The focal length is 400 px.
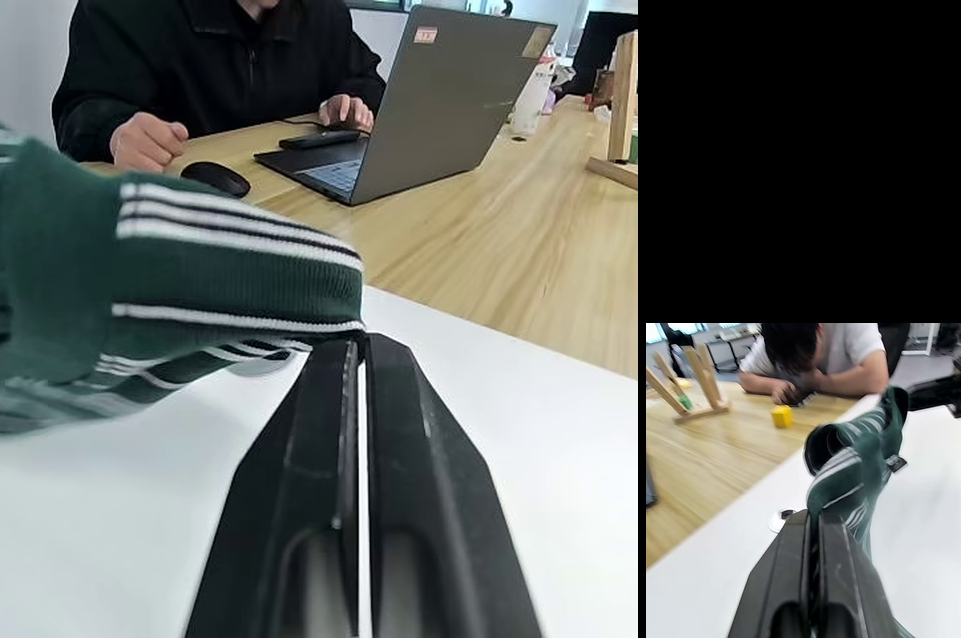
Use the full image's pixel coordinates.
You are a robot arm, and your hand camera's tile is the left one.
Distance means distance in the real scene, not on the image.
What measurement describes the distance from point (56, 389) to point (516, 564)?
0.395 ft

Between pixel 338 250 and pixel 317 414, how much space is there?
50 millimetres

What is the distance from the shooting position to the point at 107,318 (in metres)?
0.091

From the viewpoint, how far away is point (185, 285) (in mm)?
89

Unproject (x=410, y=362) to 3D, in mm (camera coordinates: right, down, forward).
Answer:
(19, 9, 80)

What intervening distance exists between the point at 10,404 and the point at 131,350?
0.060 meters

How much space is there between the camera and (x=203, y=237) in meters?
0.090

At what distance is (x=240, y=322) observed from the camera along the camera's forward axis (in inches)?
3.66

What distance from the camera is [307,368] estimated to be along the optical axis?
78 mm

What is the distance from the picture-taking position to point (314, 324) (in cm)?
9.8

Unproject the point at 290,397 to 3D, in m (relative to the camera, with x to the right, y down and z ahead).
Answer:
(-0.005, 0.014, 0.070)

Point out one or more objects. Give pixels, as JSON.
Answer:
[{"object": "laptop", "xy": [451, 79]}, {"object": "T-shirt", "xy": [120, 266]}]

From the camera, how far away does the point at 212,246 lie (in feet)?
0.295

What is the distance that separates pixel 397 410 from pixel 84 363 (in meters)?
0.078

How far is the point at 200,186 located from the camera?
97 millimetres
